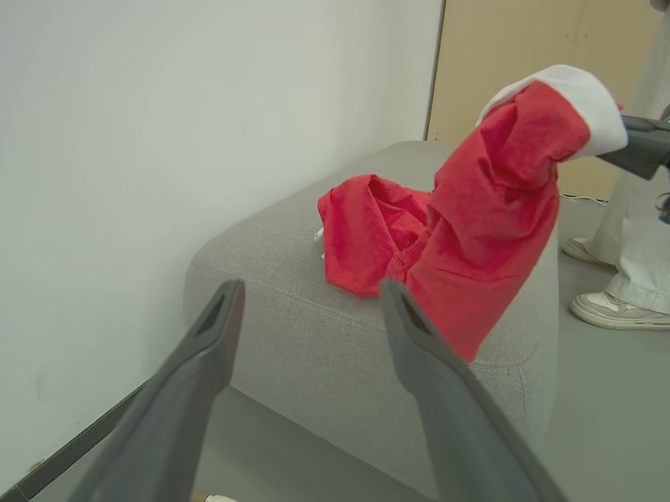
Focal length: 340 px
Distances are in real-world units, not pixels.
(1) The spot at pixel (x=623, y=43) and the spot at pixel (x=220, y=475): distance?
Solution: roughly 193.5 cm
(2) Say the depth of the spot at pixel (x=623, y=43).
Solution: roughly 128.0 cm
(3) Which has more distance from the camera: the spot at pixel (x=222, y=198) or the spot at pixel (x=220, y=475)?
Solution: the spot at pixel (x=222, y=198)
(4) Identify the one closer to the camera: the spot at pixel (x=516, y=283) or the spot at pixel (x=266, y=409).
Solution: the spot at pixel (x=516, y=283)
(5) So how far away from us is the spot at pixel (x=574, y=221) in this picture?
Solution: roughly 136.1 cm
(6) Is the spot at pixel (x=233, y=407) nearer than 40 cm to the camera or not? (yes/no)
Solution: no
